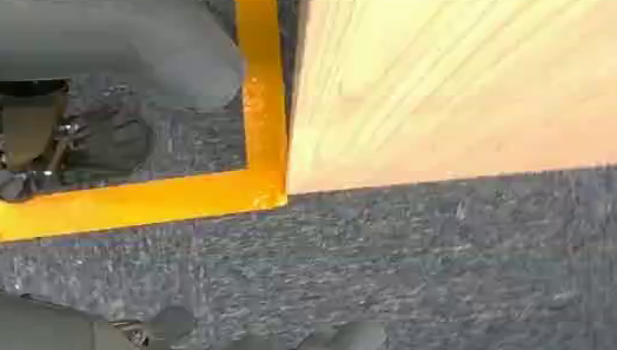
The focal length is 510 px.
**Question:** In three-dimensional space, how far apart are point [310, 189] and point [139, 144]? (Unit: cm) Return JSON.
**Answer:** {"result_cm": 26.4}

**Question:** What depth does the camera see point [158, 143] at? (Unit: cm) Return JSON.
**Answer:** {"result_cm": 75.8}

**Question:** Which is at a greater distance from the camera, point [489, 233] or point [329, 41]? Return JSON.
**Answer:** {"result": "point [489, 233]"}

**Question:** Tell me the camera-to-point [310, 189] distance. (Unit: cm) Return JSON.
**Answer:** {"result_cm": 73.0}

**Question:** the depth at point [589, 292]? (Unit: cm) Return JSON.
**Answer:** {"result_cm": 78.5}

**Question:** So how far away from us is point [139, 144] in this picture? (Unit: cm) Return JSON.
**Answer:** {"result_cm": 74.7}

